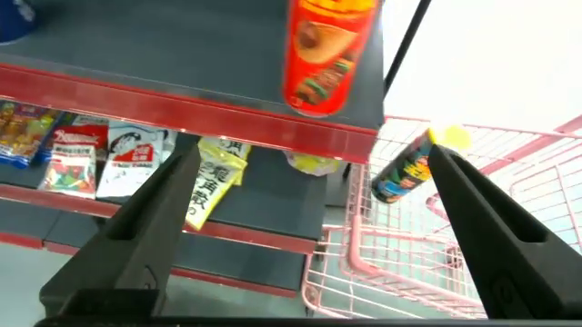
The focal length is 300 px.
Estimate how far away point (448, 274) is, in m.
1.149
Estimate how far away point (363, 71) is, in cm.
32.6
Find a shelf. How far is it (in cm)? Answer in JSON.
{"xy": [182, 95], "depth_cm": 29.6}
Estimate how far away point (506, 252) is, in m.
0.076
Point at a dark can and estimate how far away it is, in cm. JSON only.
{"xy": [410, 170], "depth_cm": 50.8}
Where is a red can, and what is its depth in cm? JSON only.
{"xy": [328, 54], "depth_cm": 22.3}
